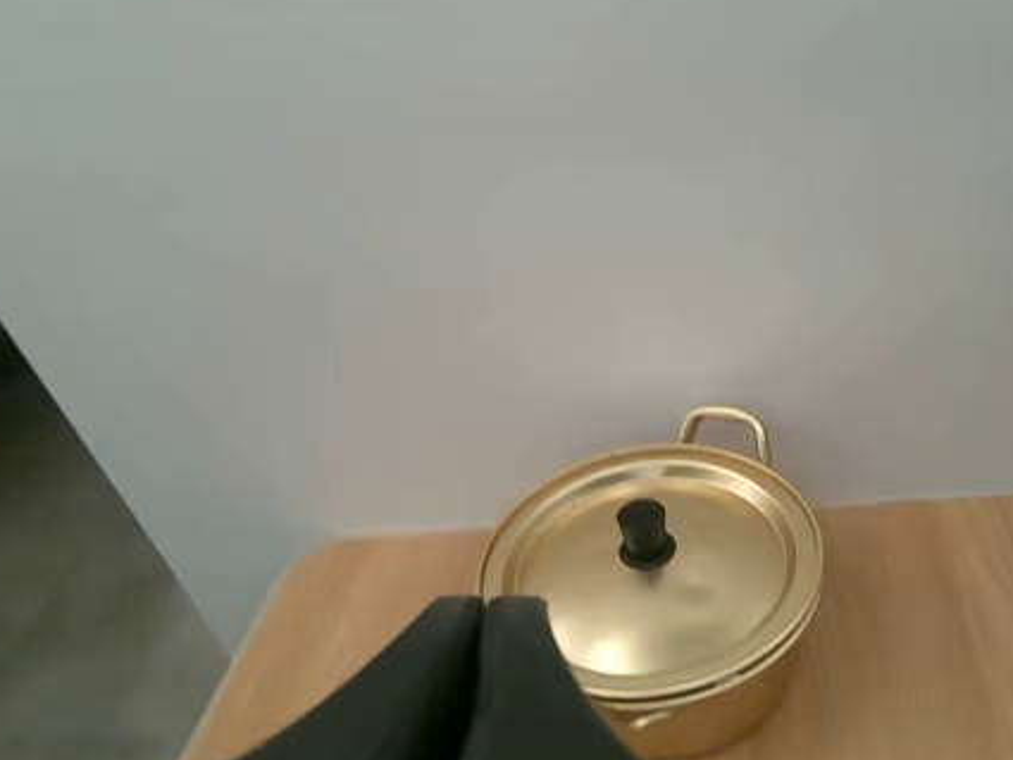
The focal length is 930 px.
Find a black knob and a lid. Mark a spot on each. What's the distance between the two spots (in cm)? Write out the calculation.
Black knob: pixel (644, 532), depth ≈ 43.8 cm
Lid: pixel (697, 589), depth ≈ 42.9 cm
Offset across the image ≈ 3.5 cm
Depth offset = 43.8 - 42.9 = 0.9 cm
Total distance = √(offset across the image² + depth offset²) = √(3.5² + 0.9²) = 3.6 cm
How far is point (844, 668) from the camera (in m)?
0.467
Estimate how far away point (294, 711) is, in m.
0.516
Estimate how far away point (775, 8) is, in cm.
40.5
